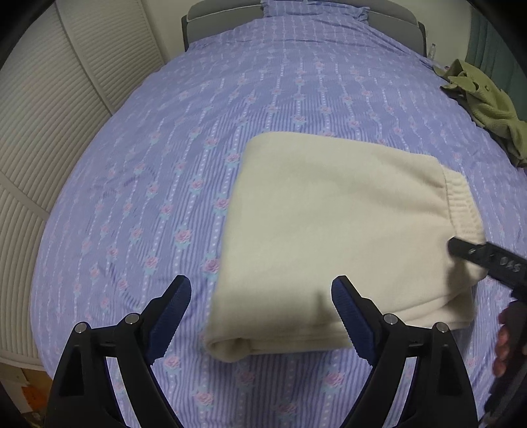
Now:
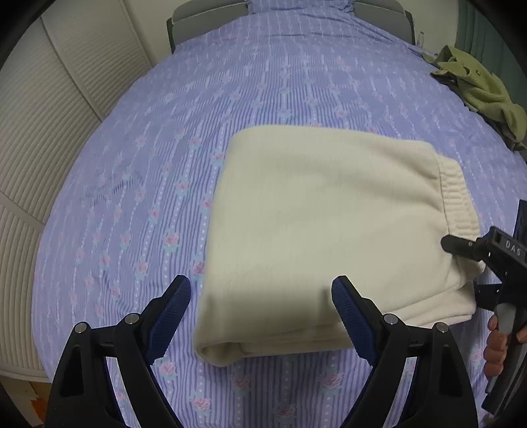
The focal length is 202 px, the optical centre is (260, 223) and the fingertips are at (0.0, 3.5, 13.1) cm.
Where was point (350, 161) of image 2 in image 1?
[362, 170]
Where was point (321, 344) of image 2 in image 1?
[325, 344]
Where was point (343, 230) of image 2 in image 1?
[353, 234]
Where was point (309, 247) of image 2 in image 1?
[321, 248]
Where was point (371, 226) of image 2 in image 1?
[378, 232]
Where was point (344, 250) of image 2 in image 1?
[353, 253]
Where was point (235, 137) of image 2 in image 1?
[251, 141]
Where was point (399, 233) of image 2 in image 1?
[404, 240]
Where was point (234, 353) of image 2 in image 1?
[242, 349]
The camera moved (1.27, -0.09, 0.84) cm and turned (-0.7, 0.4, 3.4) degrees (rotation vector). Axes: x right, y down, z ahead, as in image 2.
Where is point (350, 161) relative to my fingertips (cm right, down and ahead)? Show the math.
Same point in image 1: (362, 170)
Lens distortion: too large to triangulate
Depth by eye ≈ 18.5 cm
Right of the camera ≈ 9.2 cm
Down from the camera ≈ -6.4 cm
Offset = (right, down, depth) - fingertips = (9.2, -6.4, 18.5) - (0.0, 3.5, 13.1) = (9.2, -9.9, 5.4) cm
Would closing now pinch that exact spot? no
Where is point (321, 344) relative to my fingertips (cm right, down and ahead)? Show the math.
Same point in image 1: (325, 344)
Lens distortion: too large to triangulate
Depth by eye ≈ 14.1 cm
Right of the camera ≈ 5.1 cm
Down from the camera ≈ 10.2 cm
Offset = (right, down, depth) - fingertips = (5.1, 10.2, 14.1) - (0.0, 3.5, 13.1) = (5.1, 6.7, 1.0) cm
Would closing now pinch that exact spot? no
